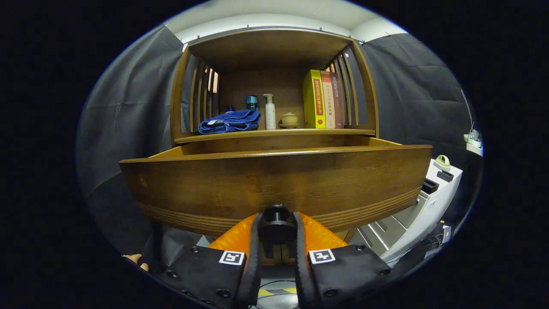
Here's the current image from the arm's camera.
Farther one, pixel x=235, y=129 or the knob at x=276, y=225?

pixel x=235, y=129

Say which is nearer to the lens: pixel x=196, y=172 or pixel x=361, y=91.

pixel x=196, y=172

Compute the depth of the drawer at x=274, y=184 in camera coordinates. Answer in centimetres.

13.9

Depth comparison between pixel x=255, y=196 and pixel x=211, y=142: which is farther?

pixel x=211, y=142

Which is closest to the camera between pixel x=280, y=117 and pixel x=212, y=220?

pixel x=212, y=220

